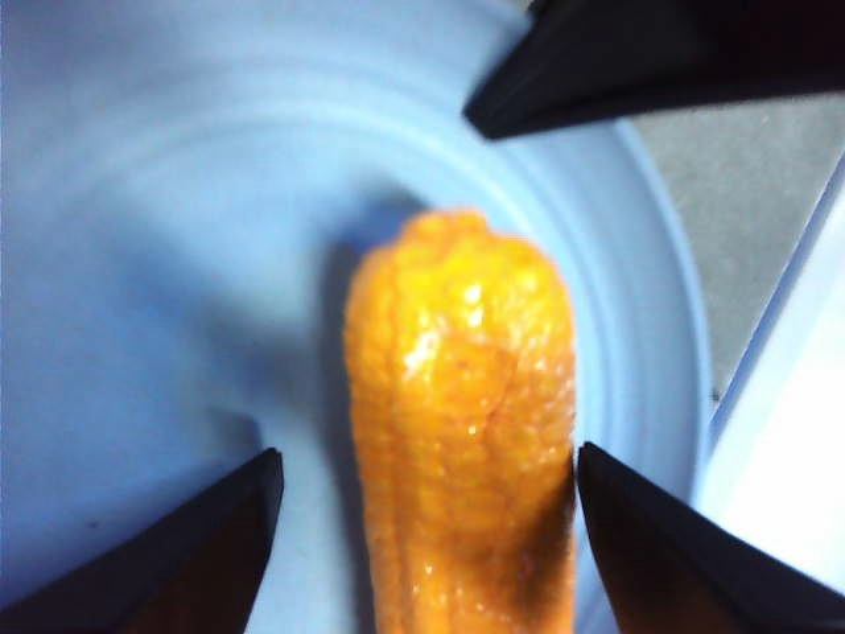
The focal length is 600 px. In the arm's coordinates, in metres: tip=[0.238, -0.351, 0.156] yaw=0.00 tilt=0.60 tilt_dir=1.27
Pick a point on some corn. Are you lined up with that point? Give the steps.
Corn: pixel (458, 333)
Spot straight below the gripper: (437, 462)
Error right in the picture ~ 0.000 m
Error up in the picture ~ 0.024 m
Picture right, in the arm's axes = (cos(yaw), sin(yaw)) = (cos(0.00), sin(0.00)) = (1.000, 0.000)
Picture up, in the arm's axes = (-sin(yaw), cos(yaw)) = (0.000, 1.000)
Move = error right * picture right + error up * picture up = 0.000 * (1.000, 0.000) + 0.024 * (0.000, 1.000) = (0.000, 0.024) m
New position = tip + move = (0.238, -0.351) + (0.000, 0.024) = (0.238, -0.327) m
Distance to move = sqrt(0.000**2 + 0.024**2) = 0.024 m
Lined up (within 0.02 m)? 0.024 >= 0.02, so no
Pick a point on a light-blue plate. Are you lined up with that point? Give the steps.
Light-blue plate: pixel (206, 155)
Spot straight below the gripper: (437, 462)
Error right in the picture ~ -0.055 m
Error up in the picture ~ 0.077 m
Picture right, in the arm's axes = (cos(yaw), sin(yaw)) = (cos(0.00), sin(0.00)) = (1.000, 0.000)
Picture up, in the arm's axes = (-sin(yaw), cos(yaw)) = (0.000, 1.000)
Move = error right * picture right + error up * picture up = -0.055 * (1.000, 0.000) + 0.077 * (0.000, 1.000) = (-0.055, 0.077) m
New position = tip + move = (0.238, -0.351) + (-0.055, 0.077) = (0.183, -0.274) m
Distance to move = sqrt((-0.055)**2 + 0.077**2) = 0.095 m
Lined up (within 0.02 m)? 0.095 >= 0.02, so no
